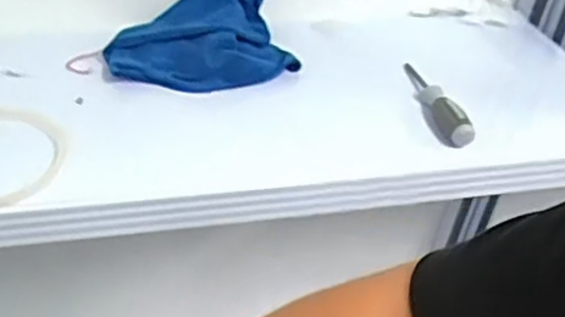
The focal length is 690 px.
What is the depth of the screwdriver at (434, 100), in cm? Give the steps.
Edges: (407, 62), (466, 146)
Physical size parallel to the image plane ~ 13.3 cm
Size in the image = sqrt((466 - 407)**2 + (146 - 62)**2) = 103 px
Distance = focal length * physical size / size in the image = 690 * 13.3 / 103 = 89.1 cm
